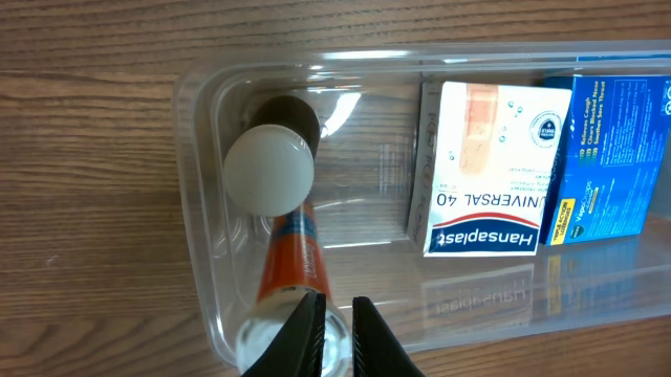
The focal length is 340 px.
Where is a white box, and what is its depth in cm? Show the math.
Position in the image: (490, 125)
Edge pixels: (479, 256), (497, 86)
Size in the image = √((497 - 479)² + (256 - 86)²) = 171 px
True size ≈ 10.5 cm
Distance = focal length × true size / size in the image = 340 × 10.5 / 171 = 20.9 cm
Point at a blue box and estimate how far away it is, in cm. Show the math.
Position in the image: (619, 119)
Edge pixels: (603, 238), (608, 76)
Size in the image = √((608 - 603)² + (238 - 76)²) = 162 px
True size ≈ 11.0 cm
Distance = focal length × true size / size in the image = 340 × 11.0 / 162 = 23.1 cm
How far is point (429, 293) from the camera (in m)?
0.271
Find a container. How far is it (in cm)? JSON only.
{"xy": [451, 302], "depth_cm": 27.6}
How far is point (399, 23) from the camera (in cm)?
21.5
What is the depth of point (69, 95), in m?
0.196
